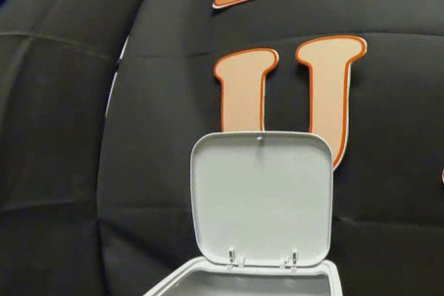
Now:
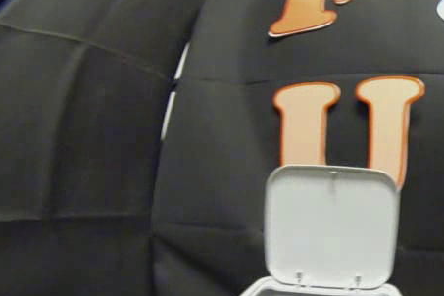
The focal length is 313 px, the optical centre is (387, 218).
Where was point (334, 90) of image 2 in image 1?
[274, 55]
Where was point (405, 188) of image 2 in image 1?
[348, 154]
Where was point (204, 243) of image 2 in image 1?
[148, 225]
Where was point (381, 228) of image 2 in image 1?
[316, 198]
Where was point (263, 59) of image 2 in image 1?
[205, 30]
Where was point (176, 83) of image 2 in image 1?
[119, 63]
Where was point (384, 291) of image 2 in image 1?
[323, 268]
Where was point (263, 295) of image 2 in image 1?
[194, 277]
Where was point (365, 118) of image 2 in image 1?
[305, 81]
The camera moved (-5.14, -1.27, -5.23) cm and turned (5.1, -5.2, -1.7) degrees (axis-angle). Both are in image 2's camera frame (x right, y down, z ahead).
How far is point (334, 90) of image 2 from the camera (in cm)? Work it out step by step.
Same point in image 1: (274, 55)
Lens distortion: too large to triangulate
Depth by eye ~ 63.0 cm
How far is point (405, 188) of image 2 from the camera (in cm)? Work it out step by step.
Same point in image 1: (348, 154)
Lens distortion: too large to triangulate
Depth by eye ~ 62.2 cm
